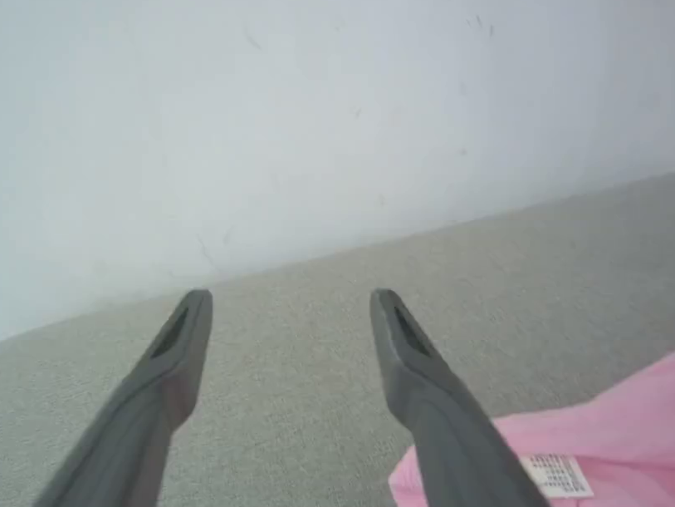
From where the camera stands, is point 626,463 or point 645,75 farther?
point 645,75

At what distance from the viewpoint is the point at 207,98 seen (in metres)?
0.45

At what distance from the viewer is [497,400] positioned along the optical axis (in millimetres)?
278

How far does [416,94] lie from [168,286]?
1.385ft

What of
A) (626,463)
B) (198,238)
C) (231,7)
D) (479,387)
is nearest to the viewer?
(626,463)

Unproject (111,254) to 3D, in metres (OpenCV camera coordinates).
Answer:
(-0.299, 0.002, 0.517)

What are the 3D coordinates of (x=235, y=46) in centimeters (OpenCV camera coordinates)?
(-11.1, -22.5, 42.8)

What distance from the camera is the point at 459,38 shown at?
49.6cm

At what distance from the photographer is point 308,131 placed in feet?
1.65

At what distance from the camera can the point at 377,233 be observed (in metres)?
0.62

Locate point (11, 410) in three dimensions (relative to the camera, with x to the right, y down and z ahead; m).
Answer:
(-0.275, 0.133, 0.320)

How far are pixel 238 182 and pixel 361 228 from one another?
19.3 centimetres

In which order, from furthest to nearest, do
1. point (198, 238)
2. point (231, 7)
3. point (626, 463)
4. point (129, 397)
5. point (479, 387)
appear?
point (198, 238) > point (231, 7) > point (479, 387) > point (626, 463) > point (129, 397)

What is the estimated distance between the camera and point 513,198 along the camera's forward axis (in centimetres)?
65.5

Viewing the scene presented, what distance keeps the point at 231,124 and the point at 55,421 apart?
0.34 m

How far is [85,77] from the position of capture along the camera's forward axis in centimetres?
40.0

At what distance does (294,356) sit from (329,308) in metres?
0.07

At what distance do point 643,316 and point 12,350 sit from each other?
578mm

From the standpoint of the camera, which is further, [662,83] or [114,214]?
[662,83]

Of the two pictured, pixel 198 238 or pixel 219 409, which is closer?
pixel 219 409

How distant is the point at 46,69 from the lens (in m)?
0.39

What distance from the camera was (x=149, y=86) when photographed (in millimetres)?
422

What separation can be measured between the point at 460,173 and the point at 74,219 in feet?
1.72
